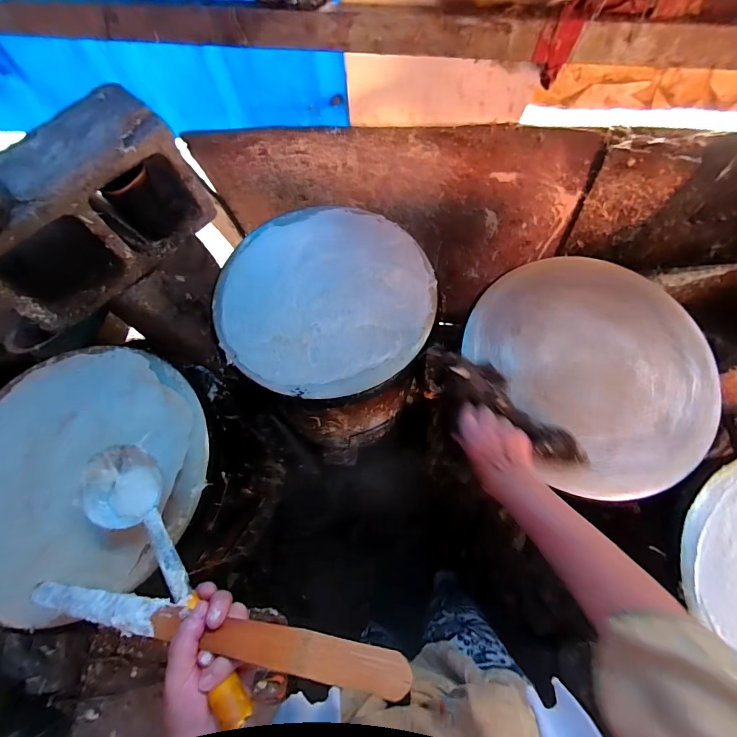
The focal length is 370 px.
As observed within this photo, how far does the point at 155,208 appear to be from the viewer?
727mm

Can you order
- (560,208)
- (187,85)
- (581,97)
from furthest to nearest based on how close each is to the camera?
1. (560,208)
2. (187,85)
3. (581,97)

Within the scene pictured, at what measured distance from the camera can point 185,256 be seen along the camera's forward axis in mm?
799

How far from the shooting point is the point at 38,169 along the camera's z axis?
1.839 feet

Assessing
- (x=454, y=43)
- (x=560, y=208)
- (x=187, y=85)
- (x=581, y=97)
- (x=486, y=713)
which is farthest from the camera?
(x=560, y=208)

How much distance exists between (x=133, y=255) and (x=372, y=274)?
0.446m

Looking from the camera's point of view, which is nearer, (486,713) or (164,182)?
(486,713)

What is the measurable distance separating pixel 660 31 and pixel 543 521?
0.642 meters

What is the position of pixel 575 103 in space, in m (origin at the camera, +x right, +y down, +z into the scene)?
(0.349, -0.446, 0.625)

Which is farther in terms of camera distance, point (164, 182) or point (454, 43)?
point (164, 182)

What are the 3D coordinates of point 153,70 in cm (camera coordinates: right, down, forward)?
(-39.6, -55.0, 68.4)

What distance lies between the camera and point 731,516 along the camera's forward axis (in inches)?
18.99

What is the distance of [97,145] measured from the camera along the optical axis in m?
0.582

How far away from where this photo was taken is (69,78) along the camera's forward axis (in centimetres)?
72.8

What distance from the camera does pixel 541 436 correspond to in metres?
0.497

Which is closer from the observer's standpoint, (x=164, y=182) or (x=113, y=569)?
(x=113, y=569)

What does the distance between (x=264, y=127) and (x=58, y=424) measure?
25.66 inches

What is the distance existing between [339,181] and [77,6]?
48.9 cm

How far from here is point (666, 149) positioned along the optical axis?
64.7 centimetres

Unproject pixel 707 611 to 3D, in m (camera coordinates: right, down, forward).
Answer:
(0.413, 0.296, 0.452)

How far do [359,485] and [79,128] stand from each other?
1.144m

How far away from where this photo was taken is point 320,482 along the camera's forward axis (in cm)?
131.3

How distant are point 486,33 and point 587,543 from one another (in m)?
0.659
